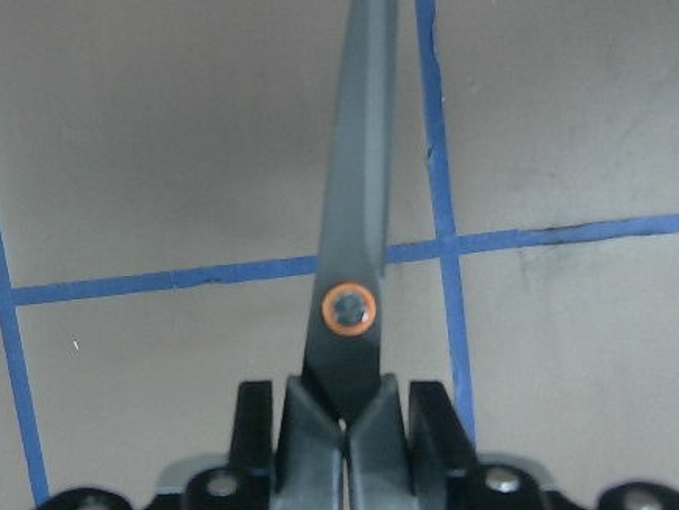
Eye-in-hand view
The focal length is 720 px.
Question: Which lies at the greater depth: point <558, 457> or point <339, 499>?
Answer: point <558, 457>

